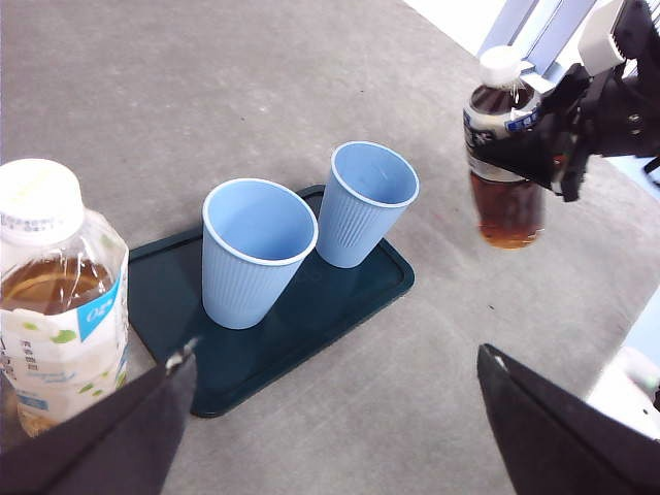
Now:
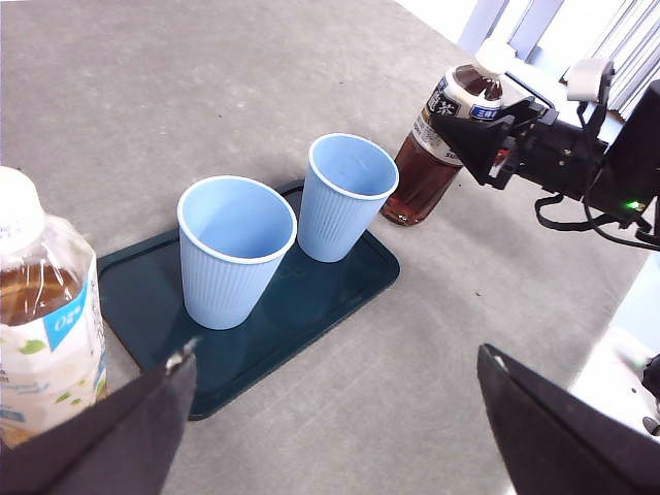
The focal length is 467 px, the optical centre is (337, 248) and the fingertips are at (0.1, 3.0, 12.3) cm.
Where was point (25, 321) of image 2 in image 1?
[60, 311]
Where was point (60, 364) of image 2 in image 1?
[87, 355]
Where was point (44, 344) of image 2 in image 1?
[75, 335]
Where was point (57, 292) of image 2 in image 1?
[91, 284]
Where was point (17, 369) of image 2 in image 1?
[47, 357]
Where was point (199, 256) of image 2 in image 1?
[222, 255]
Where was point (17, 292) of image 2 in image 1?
[54, 281]
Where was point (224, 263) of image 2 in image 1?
[246, 263]
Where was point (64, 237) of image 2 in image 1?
[100, 231]
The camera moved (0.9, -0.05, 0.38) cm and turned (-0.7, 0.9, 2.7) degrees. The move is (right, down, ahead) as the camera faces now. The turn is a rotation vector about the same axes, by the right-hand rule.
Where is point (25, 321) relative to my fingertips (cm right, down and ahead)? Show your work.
Same point in image 1: (60, 311)
Lens distortion: small
Corrected for the turn = (60, 311) rotated by (0.7, -0.9, -2.7) degrees = (54, 319)
Parallax in x = 54 - 25 = 29 px
Pixels from centre = 54 - 337 = -283 px
Depth = (focal length * move right - pixels from centre * move ahead) / parallax = (467 * 0.9 - (-283) * 0.38) / 29 = (420.3 - (-107.54)) / 29 = 527.84 / 29 = 18.2 cm
Right of the camera = (x - centre x) * depth / focal length = (25 - 337) * 18.2 / 467 = -12.2 cm
Down from the camera = (y - centre y) * depth / focal length = (321 - 248) * 18.2 / 467 = 2.8 cm
Offset = (right, down, depth) - fingertips = (-12.2, 2.8, 18.2) - (0.1, 3.0, 12.3) = (-12.3, -0.2, 5.9) cm
Between the fingers? no
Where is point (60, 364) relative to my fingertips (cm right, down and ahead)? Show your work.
Same point in image 1: (87, 355)
Lens distortion: small
Corrected for the turn = (87, 355) rotated by (0.7, -0.9, -2.7) degrees = (83, 362)
Parallax in x = 83 - 60 = 23 px
Pixels from centre = 83 - 337 = -254 px
Depth = (focal length * move right - pixels from centre * move ahead) / parallax = (467 * 0.9 - (-254) * 0.38) / 23 = (420.3 - (-96.52)) / 23 = 516.82 / 23 = 22.5 cm
Right of the camera = (x - centre x) * depth / focal length = (60 - 337) * 22.5 / 467 = -13.3 cm
Down from the camera = (y - centre y) * depth / focal length = (364 - 248) * 22.5 / 467 = 5.6 cm
Offset = (right, down, depth) - fingertips = (-13.3, 5.6, 22.5) - (0.1, 3.0, 12.3) = (-13.4, 2.6, 10.2) cm
Between the fingers? no
